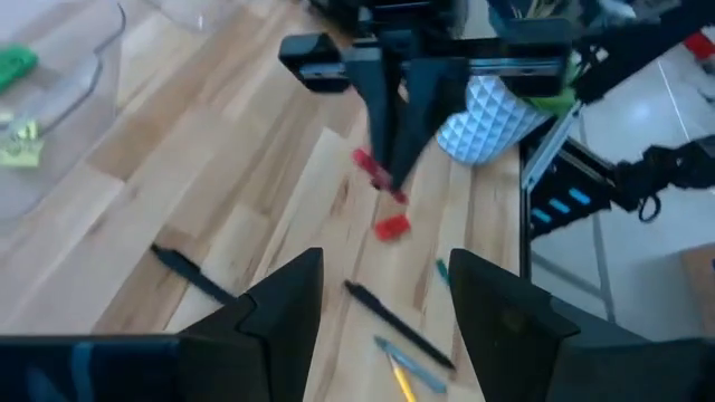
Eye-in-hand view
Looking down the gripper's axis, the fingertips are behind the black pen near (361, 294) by 8.4 in.
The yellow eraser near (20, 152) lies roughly 13.2 in from the fingertips.
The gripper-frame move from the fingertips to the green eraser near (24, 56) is 11.8 in left, 2.7 in up and 9.3 in forward.
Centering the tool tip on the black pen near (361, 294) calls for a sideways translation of 0.4 in left.
